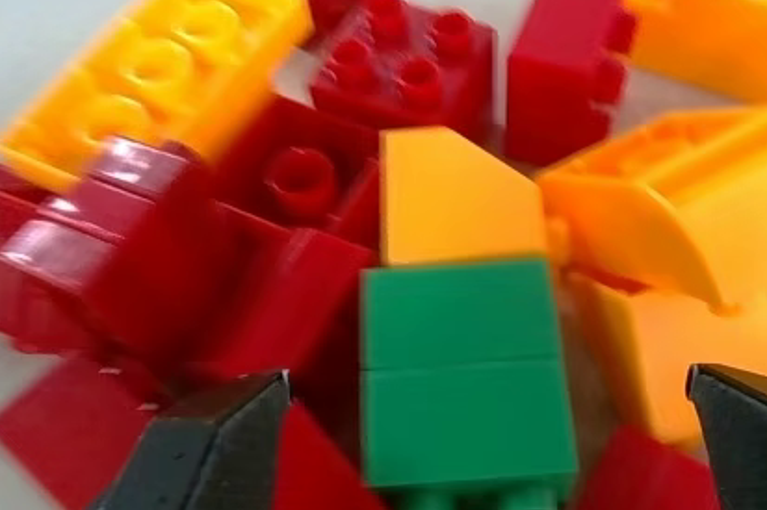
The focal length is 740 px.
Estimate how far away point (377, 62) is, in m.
0.15
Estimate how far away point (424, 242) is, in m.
0.12
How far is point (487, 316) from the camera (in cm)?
11.4
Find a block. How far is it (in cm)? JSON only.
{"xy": [184, 62], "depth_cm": 13.8}
